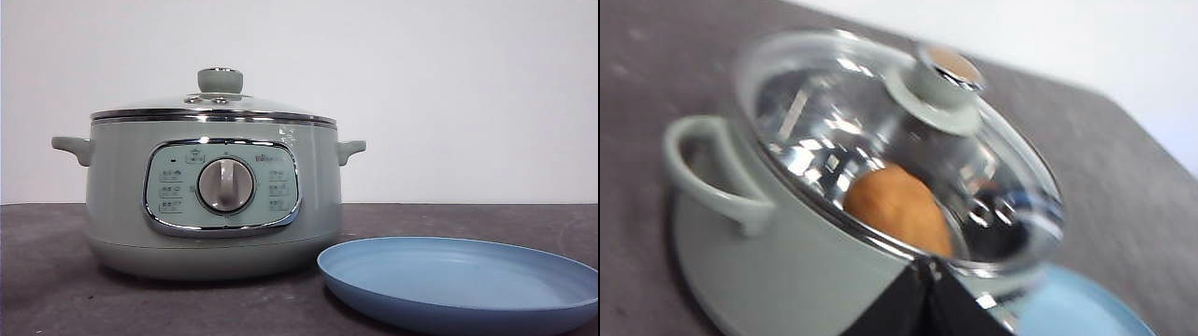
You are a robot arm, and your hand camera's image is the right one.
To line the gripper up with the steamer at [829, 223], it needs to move 4.7 cm to the left.
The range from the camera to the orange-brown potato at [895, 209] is 36.9 cm.
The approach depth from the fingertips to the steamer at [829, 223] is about 12.9 cm.
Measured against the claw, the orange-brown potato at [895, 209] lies left.
